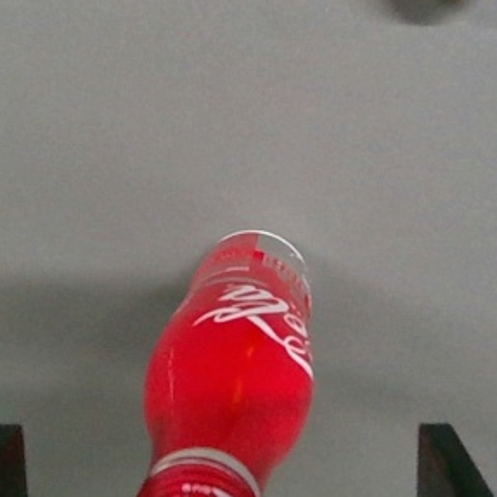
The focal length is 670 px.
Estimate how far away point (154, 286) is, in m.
0.318
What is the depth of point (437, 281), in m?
0.313
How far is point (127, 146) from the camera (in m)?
0.306
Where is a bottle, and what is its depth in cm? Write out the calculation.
Location: (231, 371)
Edge pixels: (146, 413), (296, 438)
Apparent span = √((296 − 146)² + (438 − 413)²) = 152 px
True span ≈ 3.9 cm
Depth = focal length × true span ÷ apparent span = 670 × 3.9 ÷ 152 = 17.2 cm
